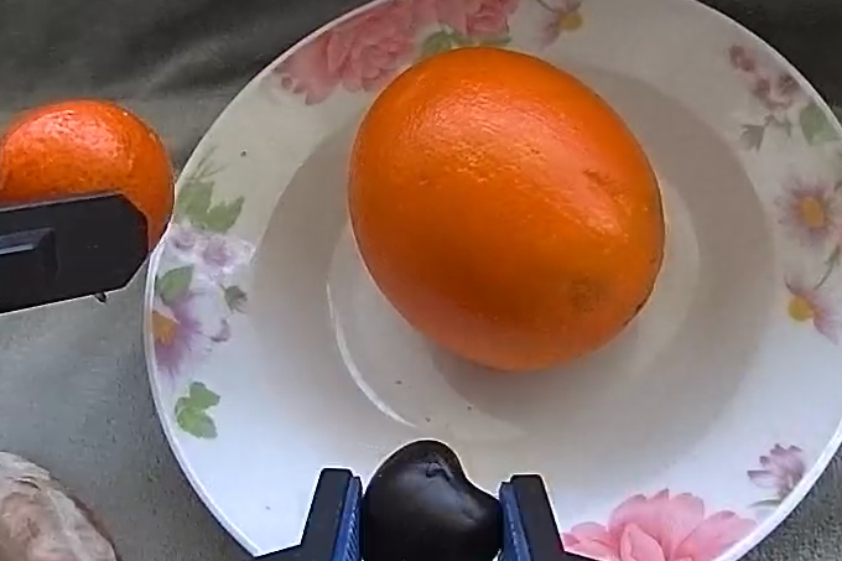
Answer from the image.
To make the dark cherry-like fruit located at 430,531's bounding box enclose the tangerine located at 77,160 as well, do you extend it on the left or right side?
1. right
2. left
2.
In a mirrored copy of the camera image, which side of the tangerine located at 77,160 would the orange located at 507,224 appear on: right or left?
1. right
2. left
2.
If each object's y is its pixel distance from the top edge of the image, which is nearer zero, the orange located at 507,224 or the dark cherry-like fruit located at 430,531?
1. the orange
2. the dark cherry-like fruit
1.
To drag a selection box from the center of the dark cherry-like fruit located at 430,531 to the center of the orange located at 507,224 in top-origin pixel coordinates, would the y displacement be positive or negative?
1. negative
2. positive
1.
